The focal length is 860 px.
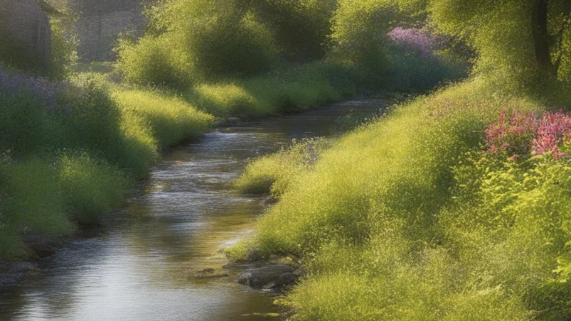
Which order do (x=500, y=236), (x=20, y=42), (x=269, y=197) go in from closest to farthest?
1. (x=500, y=236)
2. (x=269, y=197)
3. (x=20, y=42)

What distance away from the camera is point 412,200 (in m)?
13.2

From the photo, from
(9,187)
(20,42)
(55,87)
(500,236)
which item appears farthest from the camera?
(20,42)

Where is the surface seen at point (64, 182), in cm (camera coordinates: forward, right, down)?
(1725, -448, 44)

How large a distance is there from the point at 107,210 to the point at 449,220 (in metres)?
8.03

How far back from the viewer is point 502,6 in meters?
22.4

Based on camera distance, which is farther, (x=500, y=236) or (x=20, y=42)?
(x=20, y=42)

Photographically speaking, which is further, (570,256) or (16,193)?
(16,193)

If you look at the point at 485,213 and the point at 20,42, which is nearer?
the point at 485,213

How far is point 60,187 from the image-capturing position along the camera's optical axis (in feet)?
55.9

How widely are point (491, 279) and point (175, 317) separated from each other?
12.5ft

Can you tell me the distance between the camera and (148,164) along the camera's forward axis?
23798mm

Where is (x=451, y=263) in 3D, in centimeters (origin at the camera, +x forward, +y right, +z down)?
(1058, 201, 124)

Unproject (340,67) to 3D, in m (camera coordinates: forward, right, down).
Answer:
(49.84, 3.16, -5.37)

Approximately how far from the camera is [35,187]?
1608 cm

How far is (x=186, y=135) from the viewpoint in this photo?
1185 inches

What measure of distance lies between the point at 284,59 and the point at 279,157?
3122cm

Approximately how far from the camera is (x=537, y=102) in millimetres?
20769

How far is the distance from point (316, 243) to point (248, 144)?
49.4 ft

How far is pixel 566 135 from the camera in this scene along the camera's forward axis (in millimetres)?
11472

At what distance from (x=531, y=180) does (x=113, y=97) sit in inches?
750

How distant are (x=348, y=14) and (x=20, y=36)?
2097 centimetres

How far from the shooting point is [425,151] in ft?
47.7
